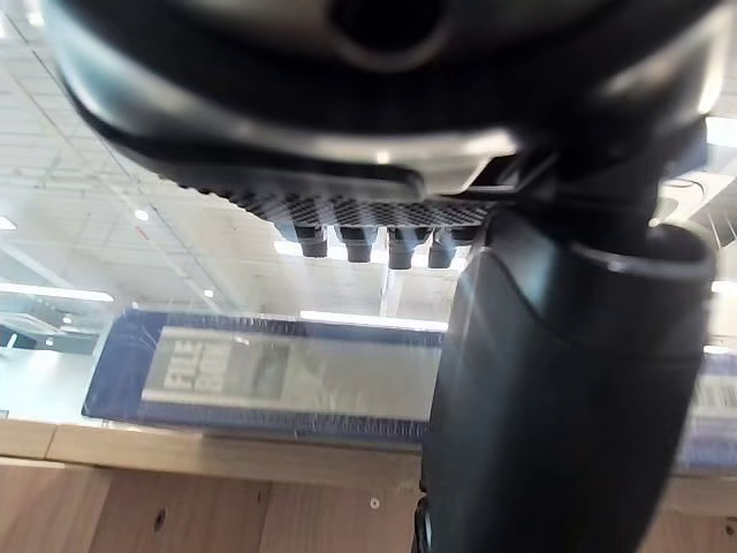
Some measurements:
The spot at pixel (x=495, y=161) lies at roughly 2 in from the camera.
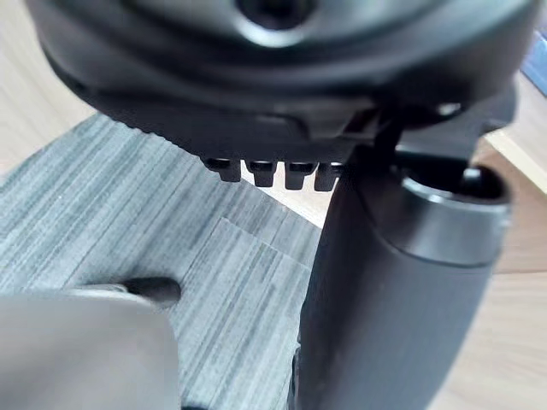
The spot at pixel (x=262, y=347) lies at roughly 23 in from the camera.
